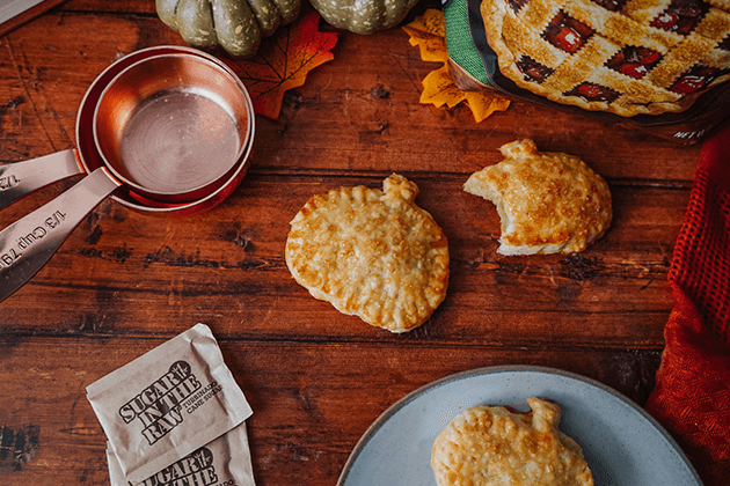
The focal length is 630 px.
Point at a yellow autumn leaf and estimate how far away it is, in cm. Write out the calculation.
Location: (443, 75)
Endpoints: (413, 21), (481, 120)
Span in pixels = sqrt((481 - 413)**2 + (120 - 21)**2) = 120 px
True span ~ 6.2 cm
Depth = focal length * true span / span in pixels = 630 * 6.2 / 120 = 32.5 cm
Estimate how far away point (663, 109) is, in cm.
28.2
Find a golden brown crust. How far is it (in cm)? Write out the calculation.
Location: (371, 253)
Endpoints: (296, 216), (445, 291)
Span in pixels = sqrt((445 - 296)**2 + (291 - 216)**2) = 167 px
True span ~ 7.9 cm
Depth = focal length * true span / span in pixels = 630 * 7.9 / 167 = 29.8 cm
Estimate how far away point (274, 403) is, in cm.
30.1
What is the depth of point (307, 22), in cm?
32.1
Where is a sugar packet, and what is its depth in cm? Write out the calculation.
Location: (168, 403)
Endpoints: (110, 443), (225, 363)
Span in pixels = sqrt((225 - 110)**2 + (443 - 363)**2) = 140 px
True span ~ 6.6 cm
Depth = focal length * true span / span in pixels = 630 * 6.6 / 140 = 29.7 cm
